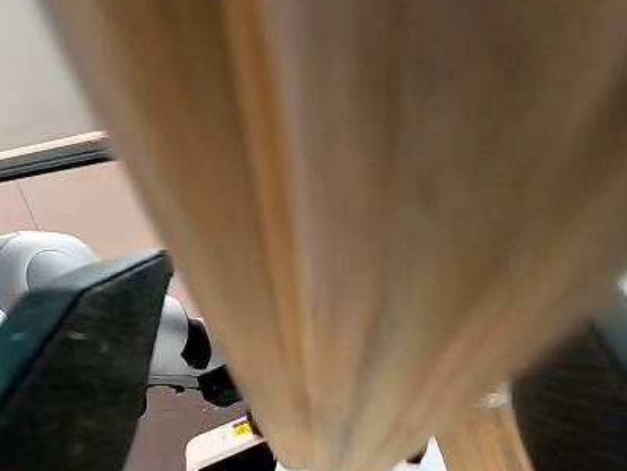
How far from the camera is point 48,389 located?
0.06 metres

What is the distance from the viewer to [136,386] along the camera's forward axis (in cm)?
8.5

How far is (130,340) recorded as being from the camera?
8.4cm

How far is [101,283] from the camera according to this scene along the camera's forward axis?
0.08 meters

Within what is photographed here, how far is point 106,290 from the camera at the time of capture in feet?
0.26

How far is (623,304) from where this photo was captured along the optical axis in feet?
0.20

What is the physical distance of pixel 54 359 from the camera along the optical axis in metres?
0.06

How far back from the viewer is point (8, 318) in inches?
2.78
